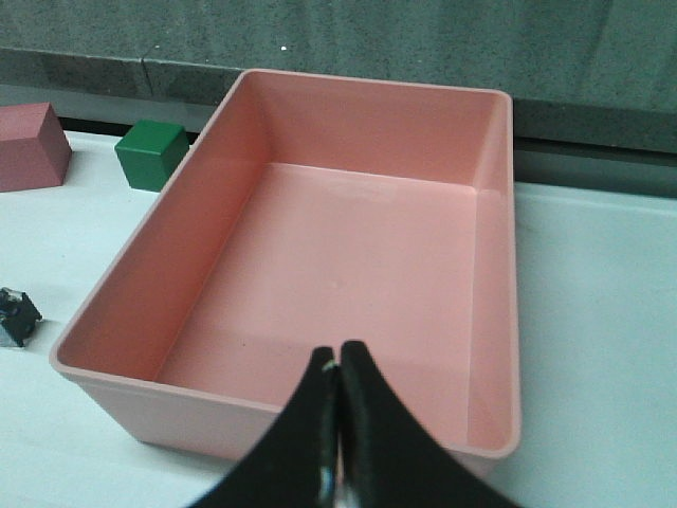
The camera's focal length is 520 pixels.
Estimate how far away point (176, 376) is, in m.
0.372
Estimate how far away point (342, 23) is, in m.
0.564
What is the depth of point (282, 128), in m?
0.512
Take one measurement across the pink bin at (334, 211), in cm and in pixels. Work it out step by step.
Real size ≈ 24.0 cm
Edge pixels: (117, 256), (514, 280)
Apparent size = sqrt((514 - 117)^2 + (280 - 256)^2) = 398 px
